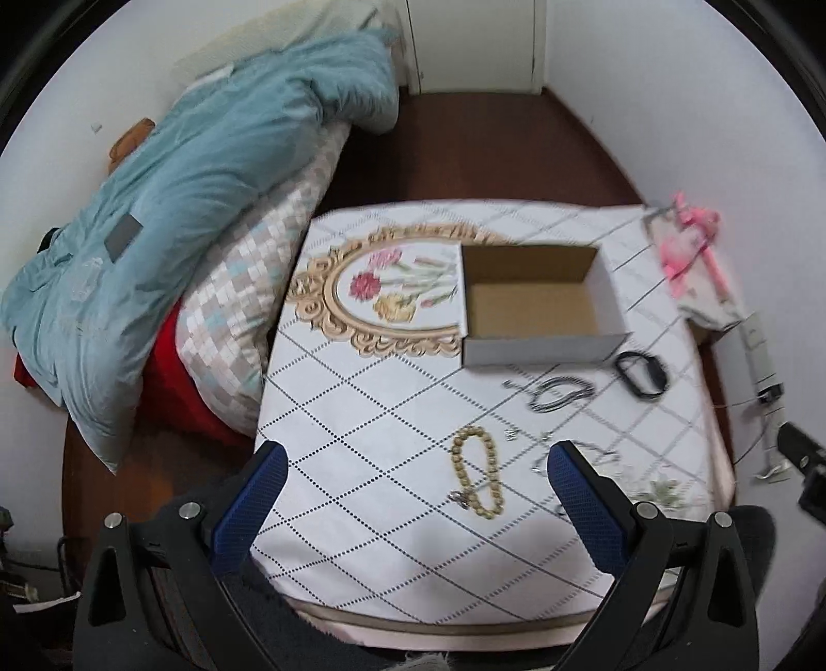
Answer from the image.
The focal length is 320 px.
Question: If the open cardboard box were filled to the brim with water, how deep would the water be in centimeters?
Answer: 6.3

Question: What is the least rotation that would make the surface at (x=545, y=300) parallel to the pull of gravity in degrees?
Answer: 90

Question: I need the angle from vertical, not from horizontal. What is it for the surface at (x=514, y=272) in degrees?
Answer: 5

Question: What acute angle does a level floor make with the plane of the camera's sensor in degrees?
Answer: 28

